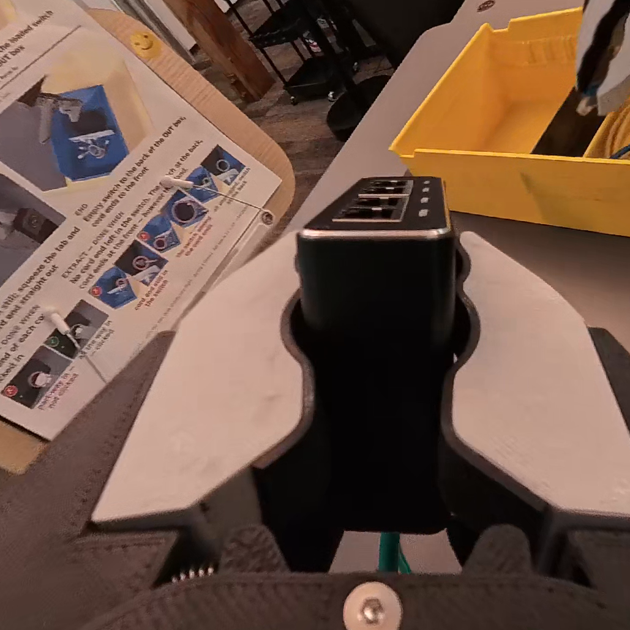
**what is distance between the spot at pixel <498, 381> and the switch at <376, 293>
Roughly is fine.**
Estimated: 1 in.

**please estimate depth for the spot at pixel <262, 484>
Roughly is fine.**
Roughly 3 in.

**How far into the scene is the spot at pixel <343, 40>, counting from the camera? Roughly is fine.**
About 100 in from the camera.

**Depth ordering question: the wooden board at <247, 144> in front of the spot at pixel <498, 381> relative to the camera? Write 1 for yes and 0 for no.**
0

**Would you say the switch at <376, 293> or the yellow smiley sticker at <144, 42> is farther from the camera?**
Looks like the yellow smiley sticker.

